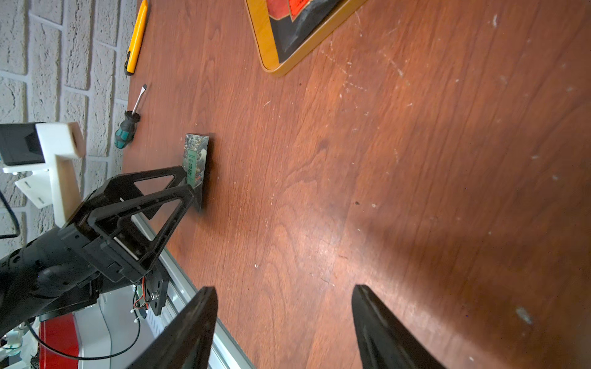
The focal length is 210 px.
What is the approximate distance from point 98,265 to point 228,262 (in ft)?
0.376

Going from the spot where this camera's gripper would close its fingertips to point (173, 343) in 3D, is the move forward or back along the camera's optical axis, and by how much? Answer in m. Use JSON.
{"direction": "back", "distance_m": 0.031}

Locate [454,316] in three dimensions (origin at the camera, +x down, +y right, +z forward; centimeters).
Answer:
(6.5, 8.6, 10.6)

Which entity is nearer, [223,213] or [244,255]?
[244,255]

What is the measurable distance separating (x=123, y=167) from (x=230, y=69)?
1.446 feet

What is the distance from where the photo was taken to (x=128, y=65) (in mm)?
454

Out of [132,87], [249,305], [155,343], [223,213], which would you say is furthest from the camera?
[132,87]

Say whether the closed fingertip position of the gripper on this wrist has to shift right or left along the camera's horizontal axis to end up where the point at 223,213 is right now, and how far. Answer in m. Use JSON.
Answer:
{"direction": "left", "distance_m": 0.070}

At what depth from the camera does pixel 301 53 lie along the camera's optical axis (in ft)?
0.525

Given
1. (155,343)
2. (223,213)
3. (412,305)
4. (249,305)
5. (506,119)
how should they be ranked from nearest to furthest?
(155,343) → (506,119) → (412,305) → (249,305) → (223,213)

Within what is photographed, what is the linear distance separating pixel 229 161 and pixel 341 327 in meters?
0.172

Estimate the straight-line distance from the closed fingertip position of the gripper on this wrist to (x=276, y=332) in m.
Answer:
0.114

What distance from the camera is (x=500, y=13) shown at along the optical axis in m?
0.097

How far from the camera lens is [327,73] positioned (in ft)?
0.503

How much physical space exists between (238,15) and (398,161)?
219 mm

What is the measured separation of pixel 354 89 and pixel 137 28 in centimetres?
51.3

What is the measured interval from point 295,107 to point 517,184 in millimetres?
137

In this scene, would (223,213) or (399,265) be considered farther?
(223,213)

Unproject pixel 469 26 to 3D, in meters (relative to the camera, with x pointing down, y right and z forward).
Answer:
(-0.072, 0.093, 0.104)

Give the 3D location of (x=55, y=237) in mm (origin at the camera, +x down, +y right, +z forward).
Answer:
(49, -214, 193)

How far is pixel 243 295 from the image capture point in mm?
209

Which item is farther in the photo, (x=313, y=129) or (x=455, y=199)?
(x=313, y=129)

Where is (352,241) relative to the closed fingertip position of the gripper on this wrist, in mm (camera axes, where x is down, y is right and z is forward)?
(-12, 45, 45)

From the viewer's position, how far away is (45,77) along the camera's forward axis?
453 millimetres

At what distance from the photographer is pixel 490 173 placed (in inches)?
3.87

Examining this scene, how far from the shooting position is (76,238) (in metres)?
0.180

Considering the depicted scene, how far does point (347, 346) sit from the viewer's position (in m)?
0.141
